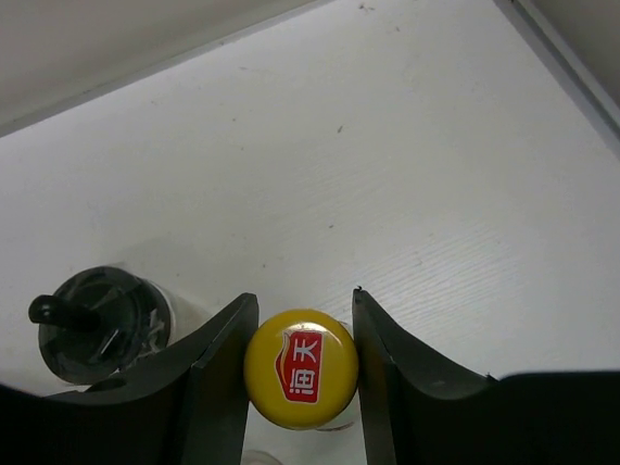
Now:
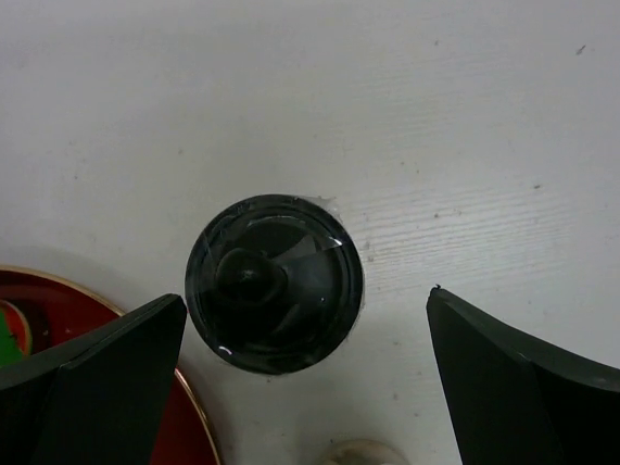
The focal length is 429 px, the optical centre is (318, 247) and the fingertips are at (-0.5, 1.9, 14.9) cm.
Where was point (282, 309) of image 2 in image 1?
[100, 338]
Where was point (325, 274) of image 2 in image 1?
[127, 311]
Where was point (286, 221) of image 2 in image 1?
[99, 281]
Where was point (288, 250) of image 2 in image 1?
[101, 299]
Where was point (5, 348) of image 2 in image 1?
out of view
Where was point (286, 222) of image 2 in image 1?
[99, 282]
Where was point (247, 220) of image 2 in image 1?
[75, 288]
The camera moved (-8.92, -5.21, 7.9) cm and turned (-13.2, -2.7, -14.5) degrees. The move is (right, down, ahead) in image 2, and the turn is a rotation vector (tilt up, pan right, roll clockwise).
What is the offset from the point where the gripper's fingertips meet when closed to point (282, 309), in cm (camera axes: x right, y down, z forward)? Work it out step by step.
Same point in image 1: (100, 338)
Lens distortion: small
Corrected for the turn = (100, 338) rotated by (13.2, 2.7, 14.5) degrees = (123, 185)
Disparity in x = 123 − 282 = -159 px
Pixels from centre = 123 − 318 = -195 px
Depth = (focal length × move right − pixels from centre × move ahead) / disparity = (429 × (-8.92) − (-195) × 7.9) / (-159) = (-3826.68 − (-1540.5)) / (-159) = -2286.18 / (-159) = 14.4 cm
Right of the camera = (x − centre x) × depth / focal length = (282 − 318) × 14.4 / 429 = -1.2 cm
Down from the camera = (y − centre y) × depth / focal length = (309 − 247) × 14.4 / 429 = 2.1 cm
From the fingertips = (right, down, depth) − fingertips = (-1.2, 2.1, 14.4) − (-0.5, 1.9, 14.9) = (-0.7, 0.2, -0.5) cm
If I closed now, would that point be between the fingertips? yes
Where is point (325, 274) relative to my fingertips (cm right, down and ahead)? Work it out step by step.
Same point in image 1: (127, 311)
Lens distortion: small
Corrected for the turn = (127, 311) rotated by (13.2, 2.7, 14.5) degrees = (152, 166)
Disparity in x = 152 − 325 = -173 px
Pixels from centre = 152 − 318 = -166 px
Depth = (focal length × move right − pixels from centre × move ahead) / disparity = (429 × (-8.92) − (-166) × 7.9) / (-173) = (-3826.68 − (-1311.4)) / (-173) = -2515.28 / (-173) = 14.5 cm
Right of the camera = (x − centre x) × depth / focal length = (325 − 318) × 14.5 / 429 = 0.2 cm
Down from the camera = (y − centre y) × depth / focal length = (274 − 247) × 14.5 / 429 = 0.9 cm
From the fingertips = (right, down, depth) − fingertips = (0.2, 0.9, 14.5) − (-0.5, 1.9, 14.9) = (0.7, -1.0, -0.4) cm
If I closed now, would that point be between the fingertips? maybe
